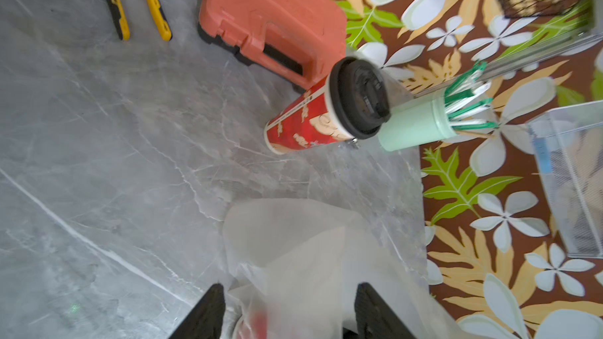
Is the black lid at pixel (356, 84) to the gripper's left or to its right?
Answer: right
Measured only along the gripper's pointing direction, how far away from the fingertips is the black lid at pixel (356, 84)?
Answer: 18.2 centimeters
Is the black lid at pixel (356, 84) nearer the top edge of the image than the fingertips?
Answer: yes
